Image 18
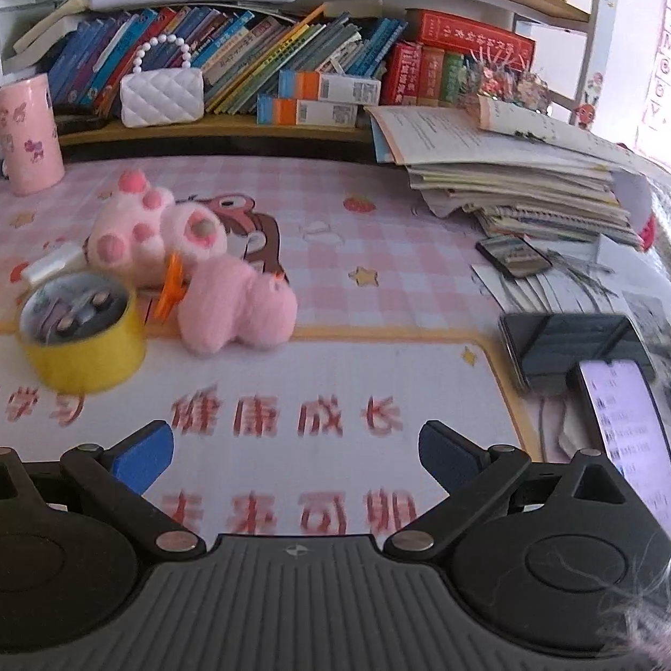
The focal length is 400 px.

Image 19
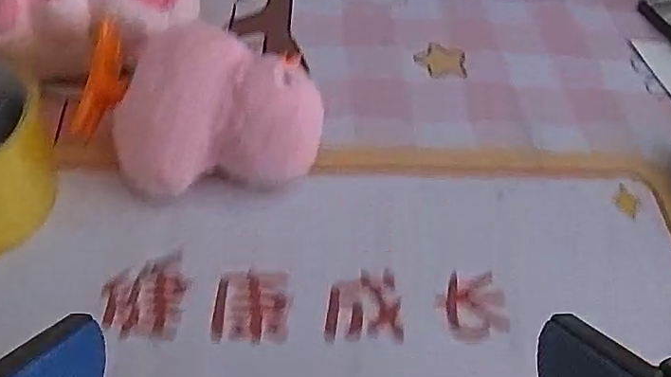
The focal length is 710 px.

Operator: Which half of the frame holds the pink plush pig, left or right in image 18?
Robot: left
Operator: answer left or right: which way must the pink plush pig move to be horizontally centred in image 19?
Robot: right
